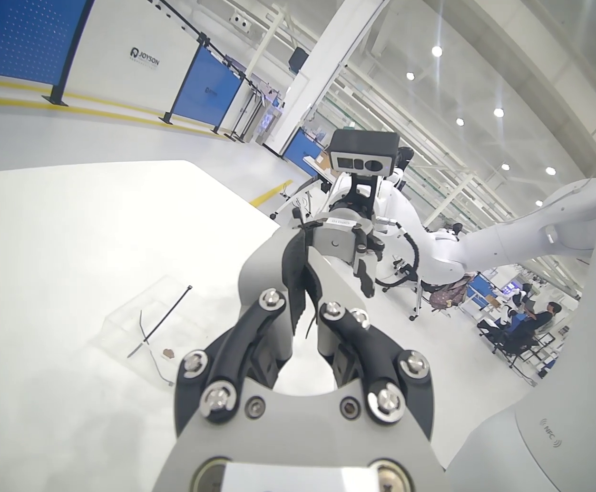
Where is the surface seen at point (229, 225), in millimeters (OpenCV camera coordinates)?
(-173, -52, 572)

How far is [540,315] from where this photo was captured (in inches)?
128.44

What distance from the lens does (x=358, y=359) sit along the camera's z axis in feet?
0.240

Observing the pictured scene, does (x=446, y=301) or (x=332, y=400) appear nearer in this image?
(x=332, y=400)

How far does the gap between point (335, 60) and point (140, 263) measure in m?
4.203

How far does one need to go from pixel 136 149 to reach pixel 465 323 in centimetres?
492.0

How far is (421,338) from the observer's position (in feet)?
7.493

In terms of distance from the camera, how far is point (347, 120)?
16.260ft

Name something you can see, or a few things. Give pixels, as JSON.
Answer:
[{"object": "thin black zip tie", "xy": [308, 324]}]

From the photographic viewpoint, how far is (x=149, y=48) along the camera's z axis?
2046mm

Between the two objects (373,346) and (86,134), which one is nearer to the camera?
(373,346)

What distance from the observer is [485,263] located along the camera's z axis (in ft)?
1.332

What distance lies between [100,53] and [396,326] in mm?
3539

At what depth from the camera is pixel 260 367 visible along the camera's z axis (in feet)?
0.262

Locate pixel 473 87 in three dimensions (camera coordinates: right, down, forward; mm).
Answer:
(2772, -2518, 3349)

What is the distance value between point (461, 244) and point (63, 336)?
591 millimetres

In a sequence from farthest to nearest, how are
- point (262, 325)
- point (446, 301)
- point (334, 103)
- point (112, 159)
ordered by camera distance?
1. point (334, 103)
2. point (446, 301)
3. point (112, 159)
4. point (262, 325)

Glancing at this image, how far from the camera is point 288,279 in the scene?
0.110 meters
